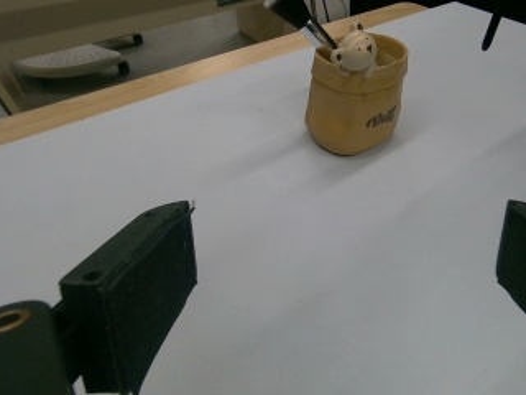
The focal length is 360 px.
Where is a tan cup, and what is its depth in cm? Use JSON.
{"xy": [354, 106], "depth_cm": 27.8}
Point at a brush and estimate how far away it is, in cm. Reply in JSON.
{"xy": [303, 18], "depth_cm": 26.4}
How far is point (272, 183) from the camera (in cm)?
28.9
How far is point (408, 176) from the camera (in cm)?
29.4
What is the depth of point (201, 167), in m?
0.304
